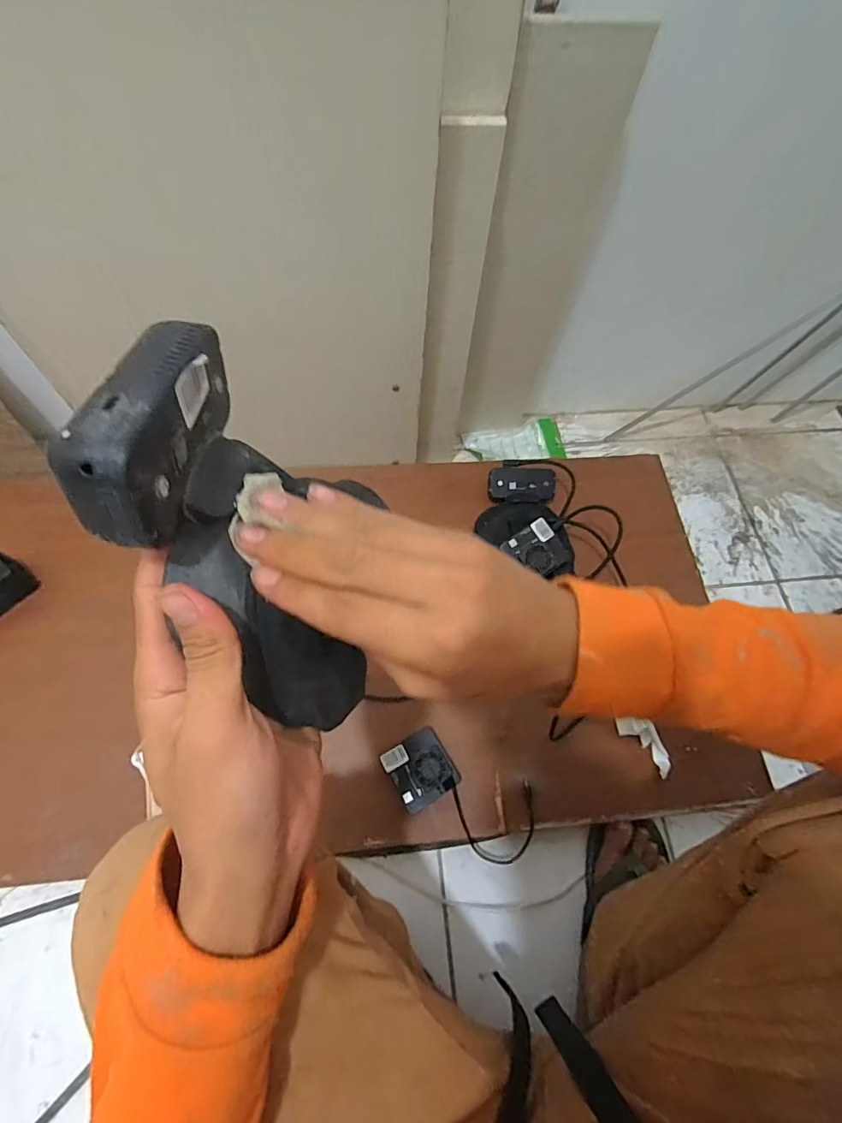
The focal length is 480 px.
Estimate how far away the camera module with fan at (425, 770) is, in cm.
58.4
